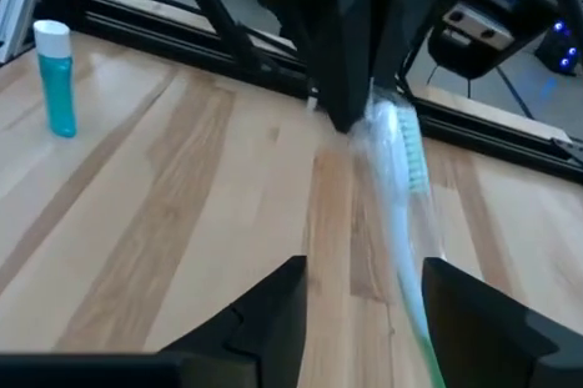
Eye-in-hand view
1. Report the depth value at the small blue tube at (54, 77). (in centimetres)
32.1
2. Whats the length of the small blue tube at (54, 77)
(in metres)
0.095
